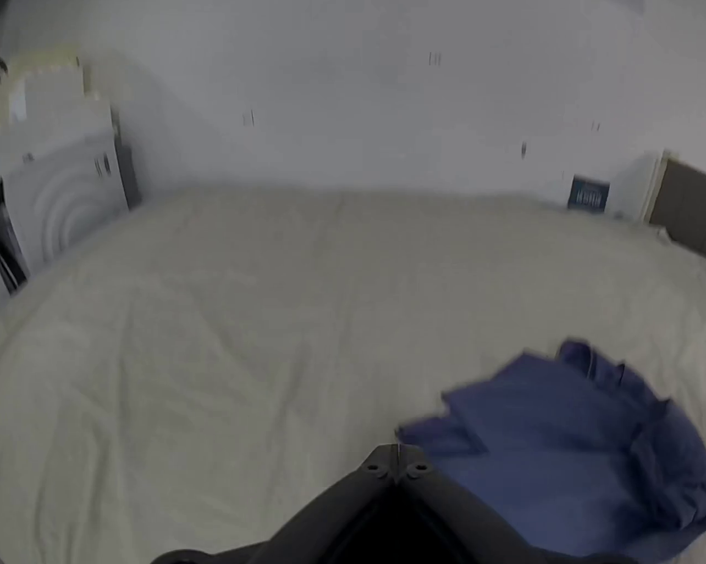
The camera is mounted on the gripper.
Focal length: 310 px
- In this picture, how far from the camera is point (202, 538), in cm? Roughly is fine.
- 18 cm
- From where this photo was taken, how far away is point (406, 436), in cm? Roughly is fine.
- 26 cm
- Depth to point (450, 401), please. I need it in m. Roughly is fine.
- 0.30 m
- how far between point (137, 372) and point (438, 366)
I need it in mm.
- 389 mm
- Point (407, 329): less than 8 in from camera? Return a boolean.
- false
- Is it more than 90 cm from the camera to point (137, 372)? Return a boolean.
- false
